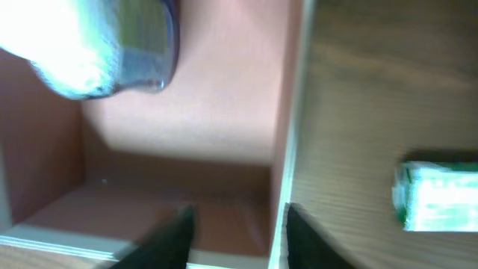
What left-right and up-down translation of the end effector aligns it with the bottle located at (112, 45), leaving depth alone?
Left: 6.1 cm and up: 6.2 cm.
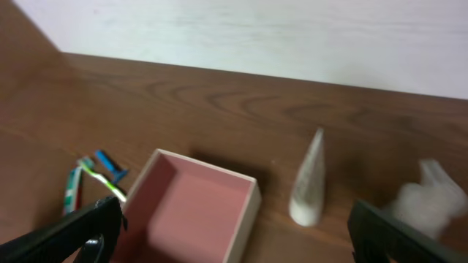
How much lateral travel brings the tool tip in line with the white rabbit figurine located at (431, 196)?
Right: 20.6 cm.
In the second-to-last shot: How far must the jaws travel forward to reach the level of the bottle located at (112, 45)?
5.2 cm.
